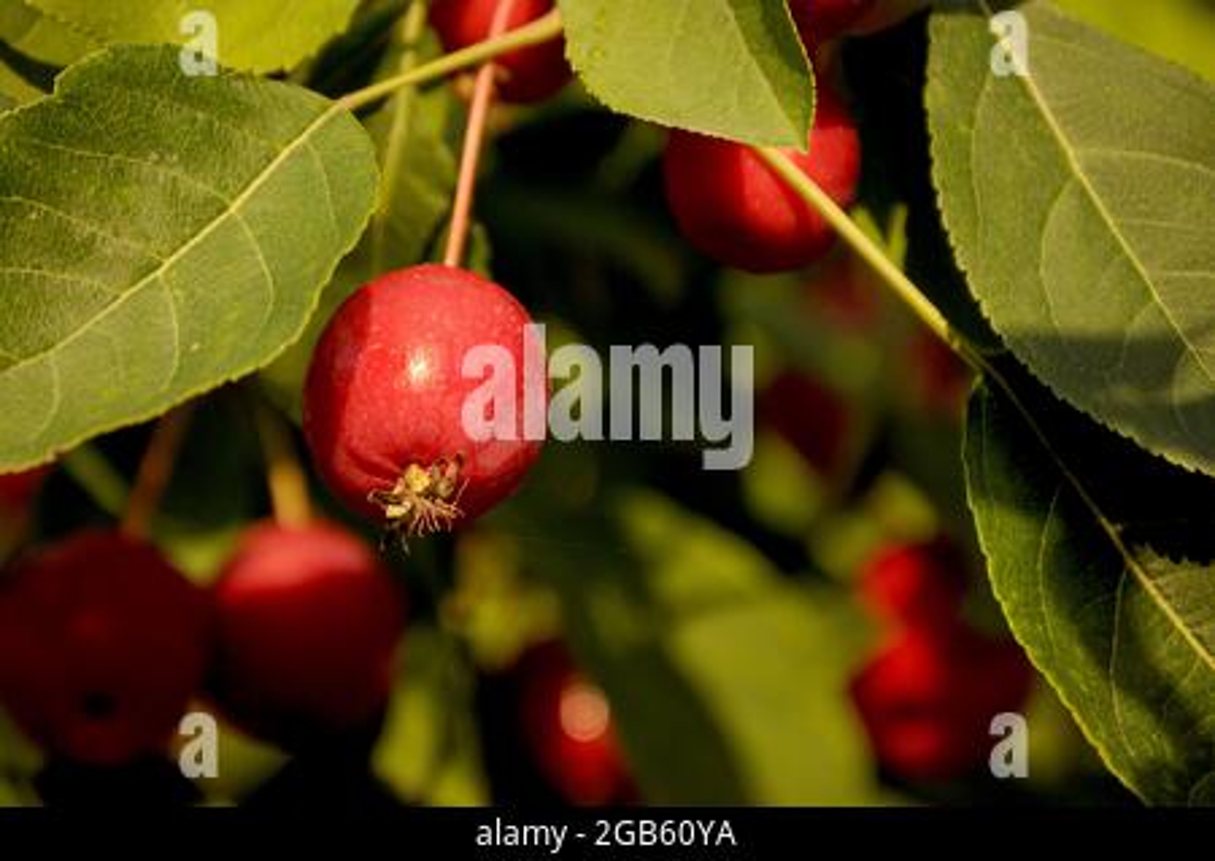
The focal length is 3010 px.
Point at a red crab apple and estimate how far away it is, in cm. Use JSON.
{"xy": [425, 398], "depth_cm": 28.1}
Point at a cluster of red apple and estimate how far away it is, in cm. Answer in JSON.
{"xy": [932, 668], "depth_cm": 45.5}
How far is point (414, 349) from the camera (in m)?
0.281
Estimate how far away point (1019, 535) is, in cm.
30.6
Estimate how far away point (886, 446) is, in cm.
47.2
